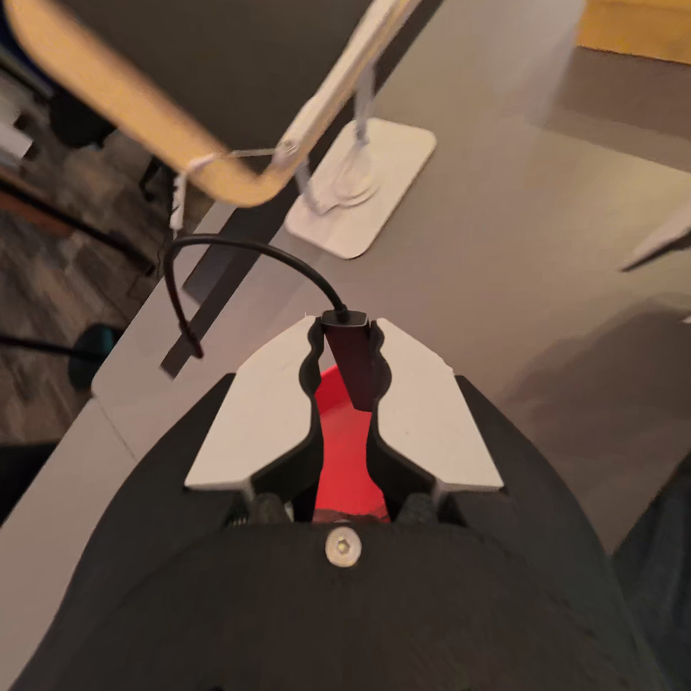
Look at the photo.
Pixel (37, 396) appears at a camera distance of 178cm.
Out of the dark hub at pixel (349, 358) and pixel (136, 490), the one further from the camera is the dark hub at pixel (349, 358).
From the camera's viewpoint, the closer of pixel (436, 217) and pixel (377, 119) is pixel (436, 217).
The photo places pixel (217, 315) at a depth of 50cm.
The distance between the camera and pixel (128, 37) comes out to 24cm.
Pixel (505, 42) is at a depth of 43cm.
